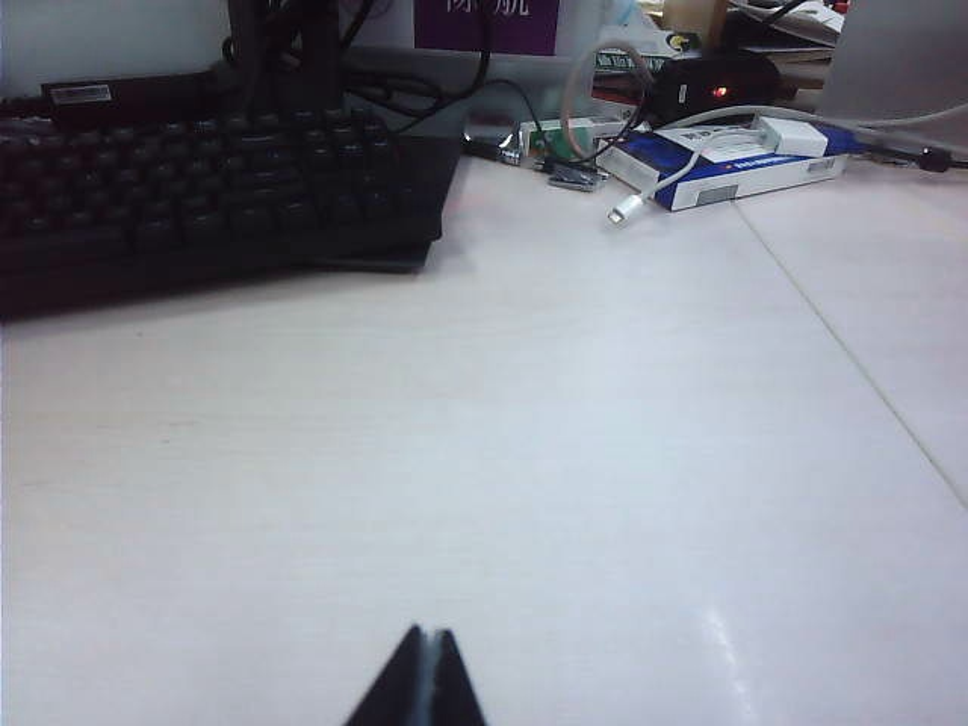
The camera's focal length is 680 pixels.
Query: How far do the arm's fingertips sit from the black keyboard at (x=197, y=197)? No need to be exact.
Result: 14in
